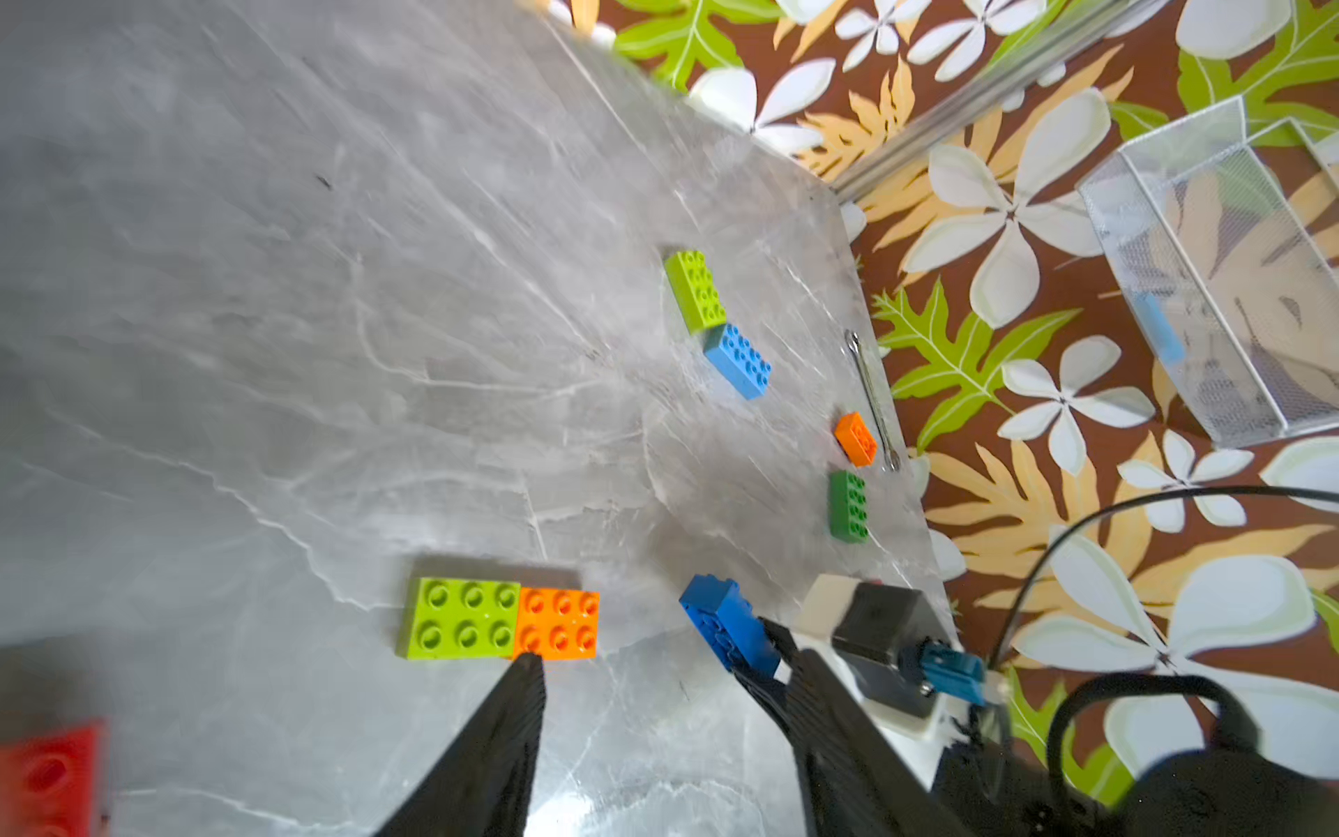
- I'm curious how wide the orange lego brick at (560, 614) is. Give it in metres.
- 0.044 metres.
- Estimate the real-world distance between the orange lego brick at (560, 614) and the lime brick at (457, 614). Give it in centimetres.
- 5.2 centimetres.
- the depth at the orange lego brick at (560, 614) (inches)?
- 9.8 inches.
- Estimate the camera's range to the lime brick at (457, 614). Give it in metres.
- 0.217 metres.
